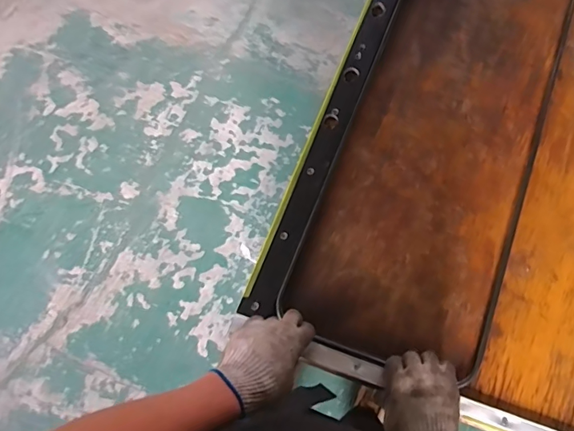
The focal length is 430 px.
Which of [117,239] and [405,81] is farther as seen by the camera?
[117,239]

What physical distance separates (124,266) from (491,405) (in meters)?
1.263

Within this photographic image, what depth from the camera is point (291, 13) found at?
1778 mm

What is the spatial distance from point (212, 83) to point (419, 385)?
56.18 inches

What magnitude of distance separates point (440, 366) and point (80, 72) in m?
1.722

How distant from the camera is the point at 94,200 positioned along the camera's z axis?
5.373ft

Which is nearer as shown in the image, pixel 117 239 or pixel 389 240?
pixel 389 240

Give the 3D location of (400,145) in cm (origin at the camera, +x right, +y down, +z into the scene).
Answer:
(20.4, -12.2, 73.6)

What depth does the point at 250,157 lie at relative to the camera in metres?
1.603

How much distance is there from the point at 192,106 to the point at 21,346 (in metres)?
0.955

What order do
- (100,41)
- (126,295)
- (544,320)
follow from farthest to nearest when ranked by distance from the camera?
(100,41) → (126,295) → (544,320)

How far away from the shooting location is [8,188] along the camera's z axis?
169.2 centimetres

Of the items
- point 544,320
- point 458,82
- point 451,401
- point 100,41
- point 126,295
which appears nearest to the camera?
point 451,401

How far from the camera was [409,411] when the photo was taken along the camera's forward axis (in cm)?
53.6

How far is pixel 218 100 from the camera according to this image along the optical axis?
1.679m

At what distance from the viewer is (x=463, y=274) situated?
2.167 feet

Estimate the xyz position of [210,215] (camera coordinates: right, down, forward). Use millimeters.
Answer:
(-244, 2, 1562)

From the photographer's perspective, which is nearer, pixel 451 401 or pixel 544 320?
pixel 451 401

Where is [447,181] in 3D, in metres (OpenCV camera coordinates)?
(0.278, -0.058, 0.705)

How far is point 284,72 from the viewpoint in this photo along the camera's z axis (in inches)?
66.27

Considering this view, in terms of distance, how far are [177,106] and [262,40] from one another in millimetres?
405

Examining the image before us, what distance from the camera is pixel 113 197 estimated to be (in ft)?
5.373

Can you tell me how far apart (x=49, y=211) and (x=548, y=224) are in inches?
61.44
